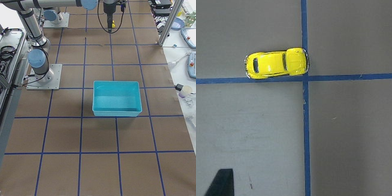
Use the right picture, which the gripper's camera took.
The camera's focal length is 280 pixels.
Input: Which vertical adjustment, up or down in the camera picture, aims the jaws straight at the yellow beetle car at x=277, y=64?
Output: up
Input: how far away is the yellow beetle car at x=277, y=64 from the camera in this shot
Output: about 18.4 in
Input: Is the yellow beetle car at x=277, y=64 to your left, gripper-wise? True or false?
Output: true
